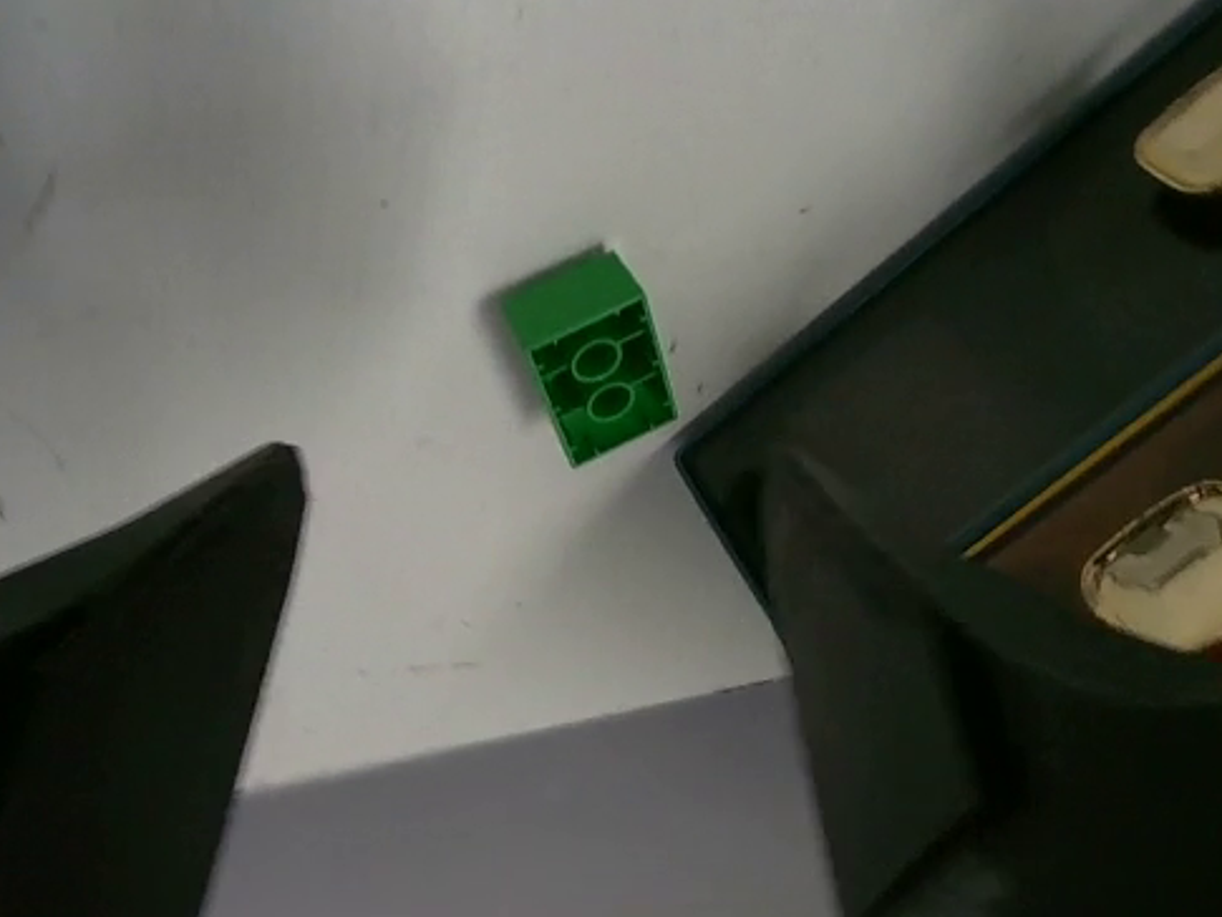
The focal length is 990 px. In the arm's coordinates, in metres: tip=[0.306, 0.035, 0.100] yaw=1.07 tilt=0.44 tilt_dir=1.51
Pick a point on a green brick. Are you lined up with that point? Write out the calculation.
Green brick: pixel (580, 326)
Going straight down, the gripper lands at: (382, 178)
Offset right in the picture ~ 0.038 m
Offset up in the picture ~ -0.035 m
Picture right, in the arm's axes = (cos(yaw), sin(yaw)) = (cos(1.07), sin(1.07)) = (0.480, 0.877)
Picture up, in the arm's axes = (-sin(yaw), cos(yaw)) = (-0.877, 0.480)
Move = offset right * picture right + offset up * picture up = 0.038 * (0.480, 0.877) + (-0.035) * (-0.877, 0.480) = (0.049, 0.017) m
New position = tip + move = (0.306, 0.035) + (0.049, 0.017) = (0.355, 0.052) m
Length of the move = sqrt(0.049**2 + 0.017**2) = 0.052 m
Lined up (within 0.02 m)? 0.052 >= 0.02, so no
